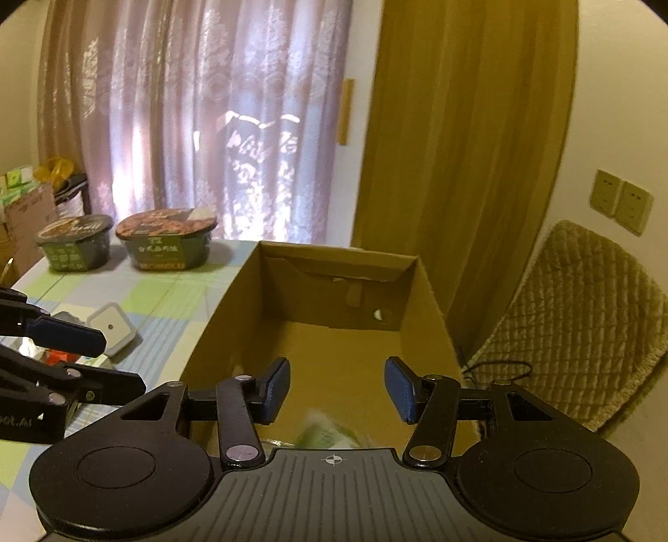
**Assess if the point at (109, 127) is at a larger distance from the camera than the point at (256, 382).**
yes

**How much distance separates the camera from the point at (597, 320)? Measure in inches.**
16.8 in

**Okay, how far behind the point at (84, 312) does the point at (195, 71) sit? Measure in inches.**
25.8 in

